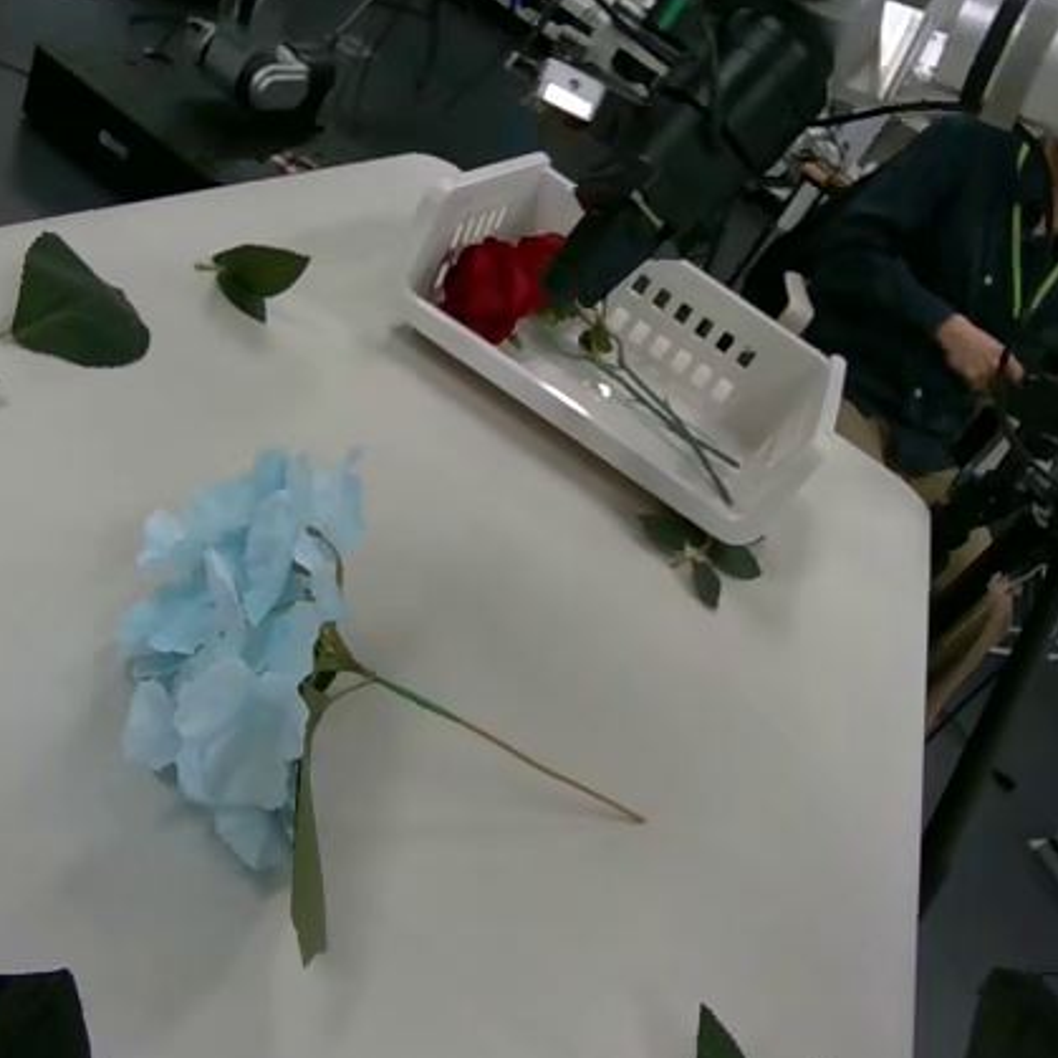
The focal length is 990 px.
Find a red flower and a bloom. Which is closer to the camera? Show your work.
Red flower: at (488, 289), depth ≈ 82.6 cm
Bloom: at (223, 715), depth ≈ 37.7 cm
Depths: 37.7 < 82.6
Answer: bloom
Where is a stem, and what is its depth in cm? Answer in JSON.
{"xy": [372, 675], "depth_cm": 50.1}
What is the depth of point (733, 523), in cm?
75.8
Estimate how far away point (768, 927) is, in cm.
52.1
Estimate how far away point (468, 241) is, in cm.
85.8
